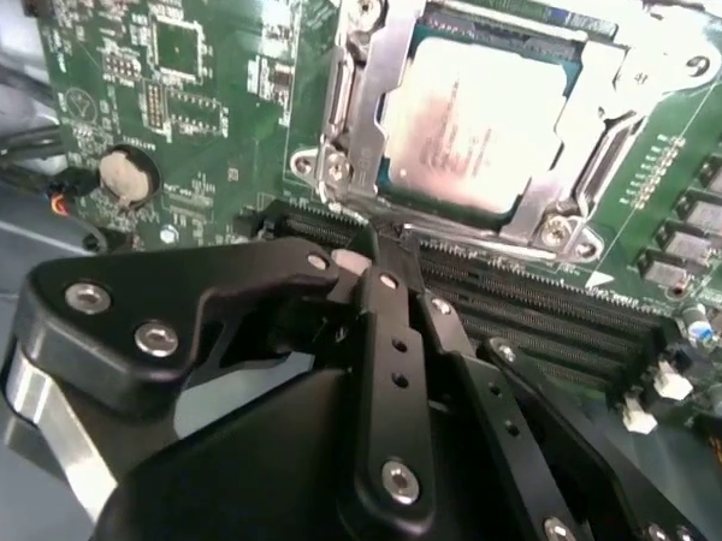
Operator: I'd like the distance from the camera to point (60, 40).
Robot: around 0.154 m
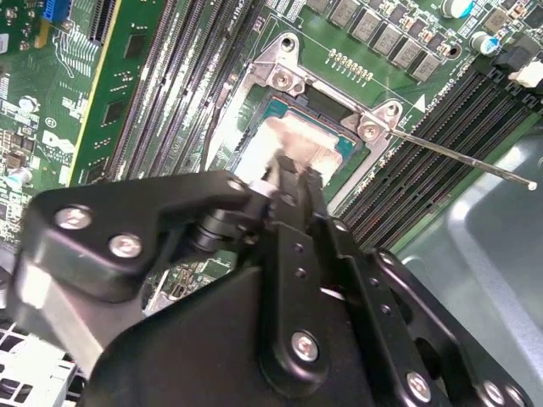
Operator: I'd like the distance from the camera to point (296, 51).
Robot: around 0.140 m
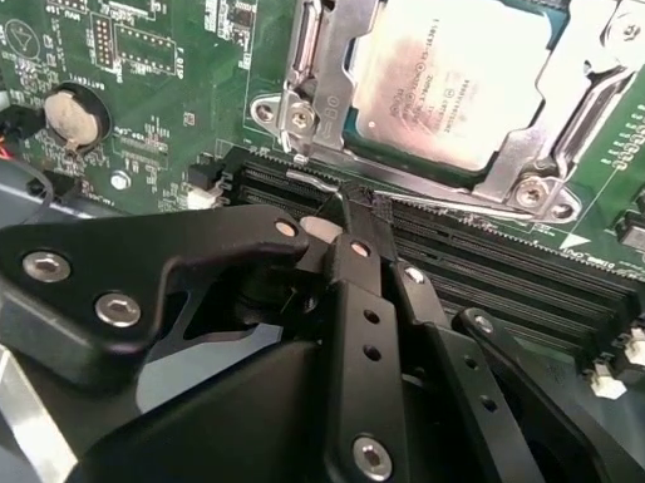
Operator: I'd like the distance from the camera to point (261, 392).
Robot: around 0.074 m
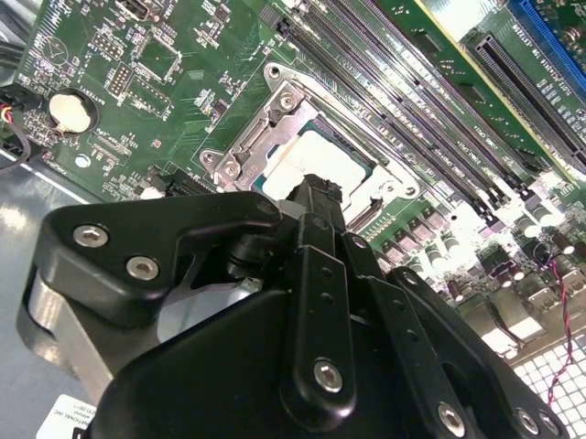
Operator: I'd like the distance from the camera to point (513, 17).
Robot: around 0.152 m
